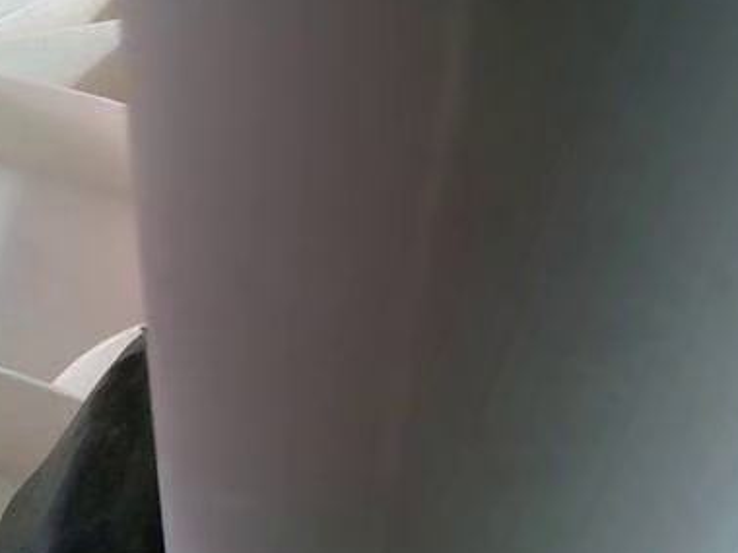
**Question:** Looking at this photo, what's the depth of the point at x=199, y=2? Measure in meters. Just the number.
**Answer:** 0.047

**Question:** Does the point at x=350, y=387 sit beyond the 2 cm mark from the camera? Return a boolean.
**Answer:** true

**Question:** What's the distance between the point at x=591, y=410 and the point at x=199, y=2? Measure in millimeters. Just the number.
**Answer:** 36

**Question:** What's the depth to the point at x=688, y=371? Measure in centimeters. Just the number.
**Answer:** 5.3

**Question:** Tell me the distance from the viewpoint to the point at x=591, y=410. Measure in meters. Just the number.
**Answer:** 0.053

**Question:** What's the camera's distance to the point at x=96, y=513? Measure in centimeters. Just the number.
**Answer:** 6.0

